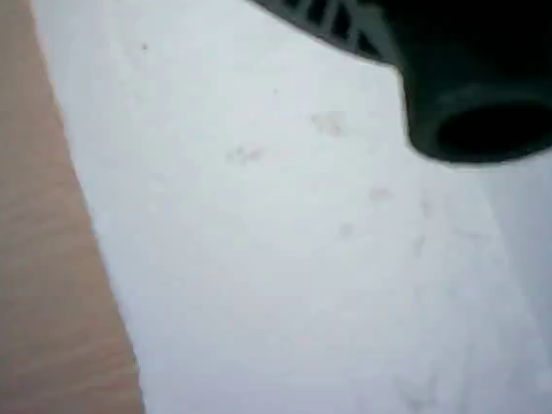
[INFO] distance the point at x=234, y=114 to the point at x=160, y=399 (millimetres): 176
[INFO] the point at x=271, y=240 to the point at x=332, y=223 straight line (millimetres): 36
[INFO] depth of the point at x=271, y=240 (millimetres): 251
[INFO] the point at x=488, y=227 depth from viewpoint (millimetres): 244
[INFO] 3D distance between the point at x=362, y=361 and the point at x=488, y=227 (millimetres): 105
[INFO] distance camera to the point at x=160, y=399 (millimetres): 266
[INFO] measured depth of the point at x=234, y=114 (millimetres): 248
